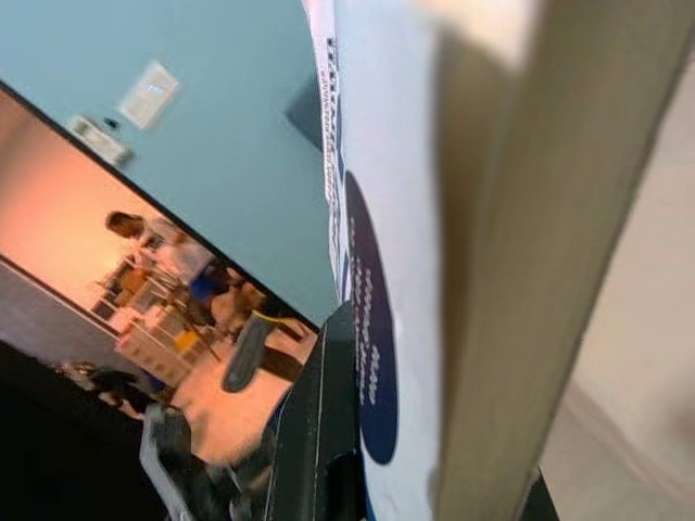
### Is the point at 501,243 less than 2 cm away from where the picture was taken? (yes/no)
no

